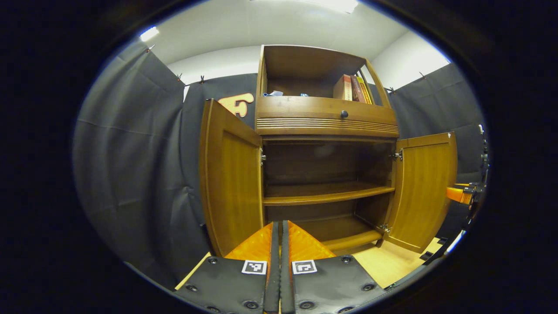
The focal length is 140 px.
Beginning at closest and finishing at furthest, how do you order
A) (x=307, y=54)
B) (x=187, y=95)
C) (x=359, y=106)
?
(x=359, y=106) < (x=307, y=54) < (x=187, y=95)

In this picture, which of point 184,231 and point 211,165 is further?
point 184,231

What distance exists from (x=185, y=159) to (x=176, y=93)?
0.246 metres

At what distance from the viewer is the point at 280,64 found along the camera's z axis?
0.690 feet

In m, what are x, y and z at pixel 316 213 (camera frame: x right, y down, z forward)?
(0.083, 0.131, 0.270)

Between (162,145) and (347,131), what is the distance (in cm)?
40.5

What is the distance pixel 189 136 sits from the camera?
327 millimetres

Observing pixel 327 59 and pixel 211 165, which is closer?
pixel 211 165

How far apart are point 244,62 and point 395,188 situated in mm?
550

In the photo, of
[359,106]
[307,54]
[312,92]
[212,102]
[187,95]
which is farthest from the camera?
[187,95]

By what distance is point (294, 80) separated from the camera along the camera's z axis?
0.260 m

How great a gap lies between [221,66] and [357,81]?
0.432 meters

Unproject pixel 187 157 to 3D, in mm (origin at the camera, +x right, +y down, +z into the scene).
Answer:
(-246, -6, 324)

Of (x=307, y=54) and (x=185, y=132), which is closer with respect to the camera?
(x=307, y=54)

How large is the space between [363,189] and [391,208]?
6.0 cm

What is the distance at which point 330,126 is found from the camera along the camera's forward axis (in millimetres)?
135

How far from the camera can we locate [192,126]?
12.94 inches

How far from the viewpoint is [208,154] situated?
0.168 ft

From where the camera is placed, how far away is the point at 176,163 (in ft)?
0.999

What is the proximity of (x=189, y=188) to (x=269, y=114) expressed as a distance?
0.329 m

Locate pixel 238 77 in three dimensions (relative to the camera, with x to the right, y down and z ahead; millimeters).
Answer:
(-108, -257, 315)

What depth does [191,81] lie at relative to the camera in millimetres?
344

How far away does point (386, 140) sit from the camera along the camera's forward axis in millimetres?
135
